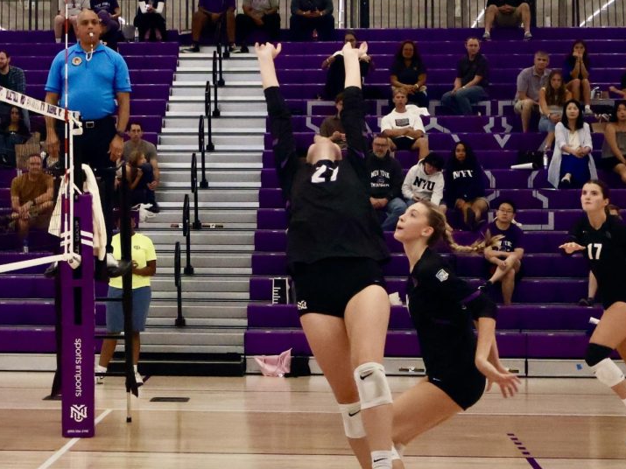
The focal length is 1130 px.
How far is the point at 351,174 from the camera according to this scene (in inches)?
186

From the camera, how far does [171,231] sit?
13902 mm

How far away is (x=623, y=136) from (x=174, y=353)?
6.33 m

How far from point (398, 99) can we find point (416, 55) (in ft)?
4.53

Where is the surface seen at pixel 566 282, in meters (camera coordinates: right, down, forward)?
(2.79, 0.53, 12.45)

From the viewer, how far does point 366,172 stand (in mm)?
4846

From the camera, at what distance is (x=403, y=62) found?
15.5m

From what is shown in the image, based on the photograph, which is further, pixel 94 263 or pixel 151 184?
pixel 151 184

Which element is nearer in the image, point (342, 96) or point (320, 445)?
point (342, 96)

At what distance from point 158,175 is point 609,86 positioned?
257 inches

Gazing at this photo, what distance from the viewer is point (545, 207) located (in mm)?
13489

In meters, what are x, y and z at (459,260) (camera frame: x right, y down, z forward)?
(1.61, 0.28, 12.41)

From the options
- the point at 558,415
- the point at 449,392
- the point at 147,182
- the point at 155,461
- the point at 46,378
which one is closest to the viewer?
the point at 449,392

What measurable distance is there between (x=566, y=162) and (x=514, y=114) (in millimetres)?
2045

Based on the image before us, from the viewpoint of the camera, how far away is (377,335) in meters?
4.44

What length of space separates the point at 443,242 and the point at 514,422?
441 cm

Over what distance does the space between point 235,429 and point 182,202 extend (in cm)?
675

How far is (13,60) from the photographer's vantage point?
17.0 metres

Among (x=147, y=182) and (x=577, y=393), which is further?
(x=147, y=182)

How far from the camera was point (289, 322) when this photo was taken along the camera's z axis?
1228 cm

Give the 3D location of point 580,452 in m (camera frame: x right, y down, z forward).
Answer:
(1.70, 1.39, 7.20)

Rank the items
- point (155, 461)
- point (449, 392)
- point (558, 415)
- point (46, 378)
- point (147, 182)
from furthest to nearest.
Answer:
point (147, 182), point (46, 378), point (558, 415), point (155, 461), point (449, 392)

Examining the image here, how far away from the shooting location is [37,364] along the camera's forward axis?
38.7 feet
